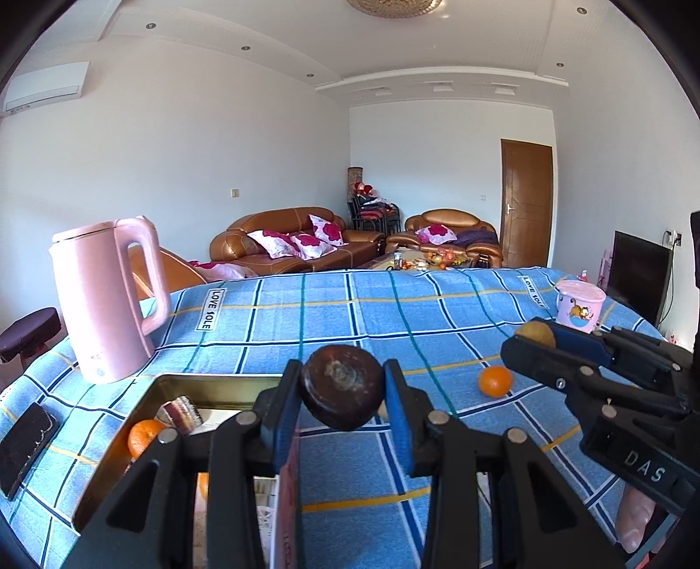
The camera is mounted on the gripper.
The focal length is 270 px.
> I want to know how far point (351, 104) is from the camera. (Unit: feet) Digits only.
12.5
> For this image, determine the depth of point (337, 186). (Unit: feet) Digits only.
13.4
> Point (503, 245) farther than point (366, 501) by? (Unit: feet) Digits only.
11.3
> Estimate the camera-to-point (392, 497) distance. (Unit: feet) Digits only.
0.5
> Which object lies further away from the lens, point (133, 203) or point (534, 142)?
point (534, 142)
